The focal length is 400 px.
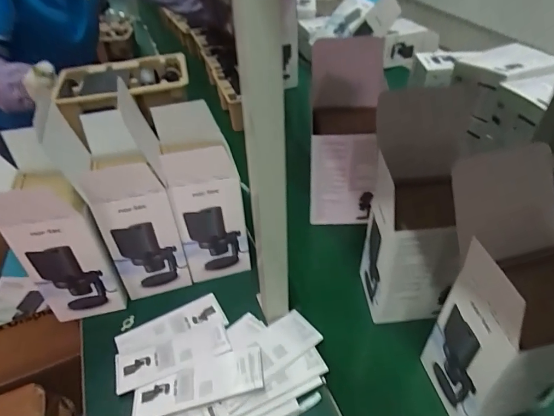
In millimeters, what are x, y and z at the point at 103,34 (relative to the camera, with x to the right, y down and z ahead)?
(-674, -671, 1574)

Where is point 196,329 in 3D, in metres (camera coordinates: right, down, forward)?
(-0.141, 0.212, 0.700)

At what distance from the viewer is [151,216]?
642mm

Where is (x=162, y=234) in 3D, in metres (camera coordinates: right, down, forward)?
(-0.191, 0.044, 0.673)

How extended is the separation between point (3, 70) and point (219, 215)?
0.54m

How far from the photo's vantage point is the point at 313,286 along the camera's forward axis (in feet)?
3.38

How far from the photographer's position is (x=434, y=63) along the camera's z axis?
1140 mm

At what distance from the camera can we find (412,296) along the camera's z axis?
66.1 cm

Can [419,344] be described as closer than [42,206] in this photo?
No

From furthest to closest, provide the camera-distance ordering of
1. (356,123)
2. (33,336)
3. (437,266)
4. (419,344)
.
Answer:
1. (33,336)
2. (356,123)
3. (419,344)
4. (437,266)

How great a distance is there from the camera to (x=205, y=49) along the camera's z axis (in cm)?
152.3

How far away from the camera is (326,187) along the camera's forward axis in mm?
836

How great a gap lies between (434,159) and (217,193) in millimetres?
435

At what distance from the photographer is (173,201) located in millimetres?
638

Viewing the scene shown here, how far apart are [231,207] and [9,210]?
314mm

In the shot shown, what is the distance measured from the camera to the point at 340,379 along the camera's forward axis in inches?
27.14

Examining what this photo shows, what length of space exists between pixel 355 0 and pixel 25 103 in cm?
101.7

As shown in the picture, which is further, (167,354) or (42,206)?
(167,354)

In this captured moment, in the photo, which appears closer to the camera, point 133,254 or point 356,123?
point 133,254

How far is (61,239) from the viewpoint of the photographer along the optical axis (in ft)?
1.96

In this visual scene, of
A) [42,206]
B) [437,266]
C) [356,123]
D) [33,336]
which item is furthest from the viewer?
[33,336]

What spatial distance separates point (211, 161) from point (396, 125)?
343 mm

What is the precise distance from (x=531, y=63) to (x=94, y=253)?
1018 mm
